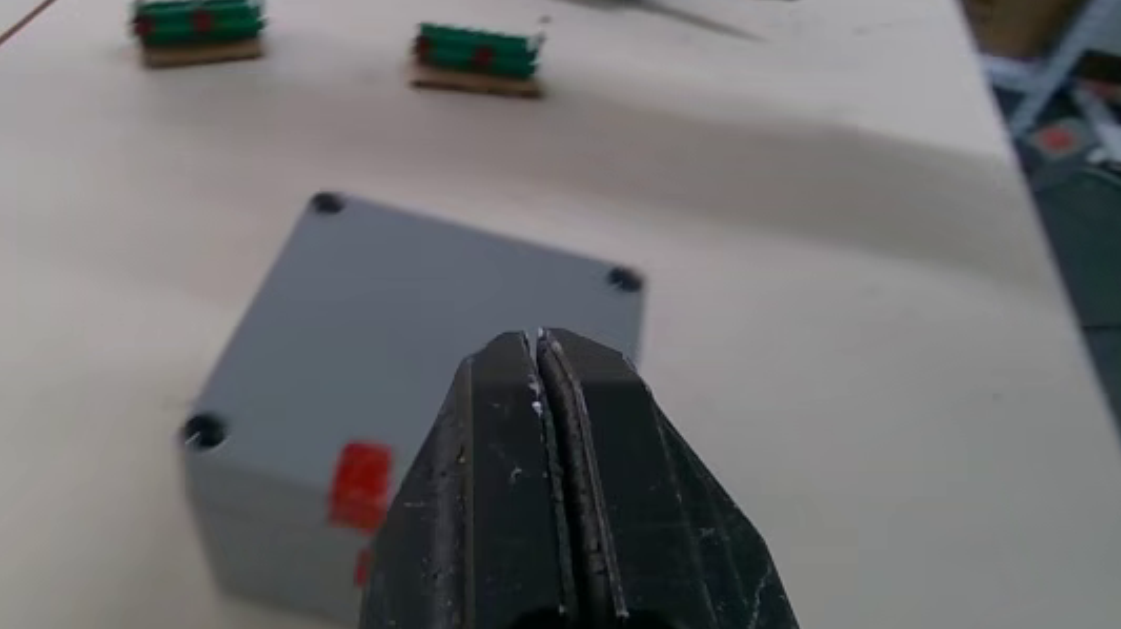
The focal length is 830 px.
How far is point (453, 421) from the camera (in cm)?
7.6
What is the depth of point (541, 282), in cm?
17.4
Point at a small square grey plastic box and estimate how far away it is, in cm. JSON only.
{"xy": [301, 434], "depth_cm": 13.9}
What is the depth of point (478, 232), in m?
0.182
